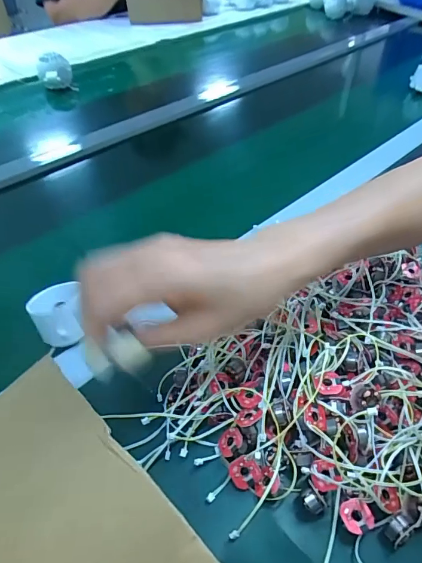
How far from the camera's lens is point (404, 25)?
1.177m

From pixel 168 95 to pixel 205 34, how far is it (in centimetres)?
32.2

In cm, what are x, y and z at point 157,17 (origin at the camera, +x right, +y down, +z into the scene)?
(-16.4, -81.2, 126.4)

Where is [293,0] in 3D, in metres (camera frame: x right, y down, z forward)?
(0.277, -0.934, 1.363)

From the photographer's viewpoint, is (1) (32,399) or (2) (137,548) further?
(1) (32,399)

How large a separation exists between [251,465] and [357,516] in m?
0.073

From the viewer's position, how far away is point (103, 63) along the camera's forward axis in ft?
3.055

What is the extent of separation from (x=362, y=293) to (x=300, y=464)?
0.175 m

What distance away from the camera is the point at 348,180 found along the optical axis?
55.1cm

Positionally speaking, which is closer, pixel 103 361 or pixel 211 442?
pixel 103 361

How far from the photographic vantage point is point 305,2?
4.481 ft

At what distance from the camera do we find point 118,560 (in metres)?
0.189

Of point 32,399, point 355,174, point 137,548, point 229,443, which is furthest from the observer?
point 355,174

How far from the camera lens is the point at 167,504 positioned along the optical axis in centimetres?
20.2

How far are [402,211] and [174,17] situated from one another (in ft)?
4.313

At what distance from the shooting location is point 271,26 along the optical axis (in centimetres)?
127.4

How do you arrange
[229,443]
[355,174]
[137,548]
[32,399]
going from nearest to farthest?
[137,548] < [32,399] < [229,443] < [355,174]

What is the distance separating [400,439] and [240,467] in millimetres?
113

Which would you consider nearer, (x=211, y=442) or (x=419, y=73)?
(x=211, y=442)

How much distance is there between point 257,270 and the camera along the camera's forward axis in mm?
222

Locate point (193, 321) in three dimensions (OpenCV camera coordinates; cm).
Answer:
(-0.9, 2.2, 21.1)

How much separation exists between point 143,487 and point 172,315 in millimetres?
93

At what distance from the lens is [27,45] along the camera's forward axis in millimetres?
1109
